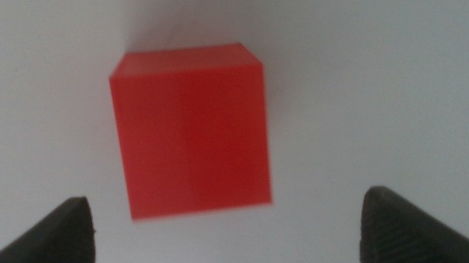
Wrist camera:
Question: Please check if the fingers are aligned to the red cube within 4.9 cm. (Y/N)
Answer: Y.

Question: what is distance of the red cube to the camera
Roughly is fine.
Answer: Around 14 cm.

